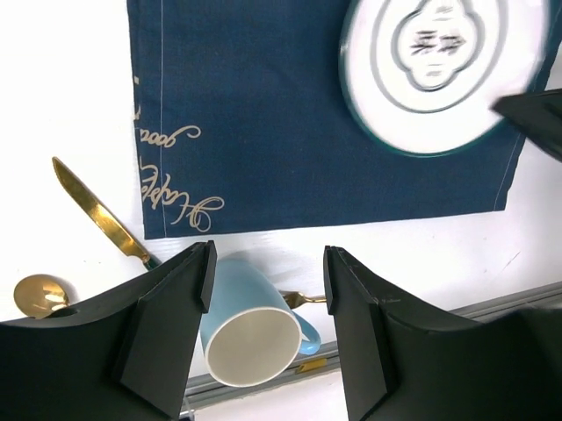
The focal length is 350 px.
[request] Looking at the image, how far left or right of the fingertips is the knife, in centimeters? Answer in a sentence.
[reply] The arm's lateral step to align the jaws with the knife is 16.7 centimetres to the left.
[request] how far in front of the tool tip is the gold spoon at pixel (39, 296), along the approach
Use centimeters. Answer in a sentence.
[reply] In the gripper's forward direction, the gap from the tips to the gold spoon at pixel (39, 296) measures 5.4 centimetres.
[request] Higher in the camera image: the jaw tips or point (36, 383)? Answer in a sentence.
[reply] The jaw tips are higher in the camera image.
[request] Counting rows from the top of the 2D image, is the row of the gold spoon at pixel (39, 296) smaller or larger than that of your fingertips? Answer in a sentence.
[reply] The row number is larger for the gold spoon at pixel (39, 296).
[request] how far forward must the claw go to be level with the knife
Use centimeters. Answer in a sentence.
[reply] In the pointing direction, the distance still to close between the jaws and the knife is 11.5 centimetres.
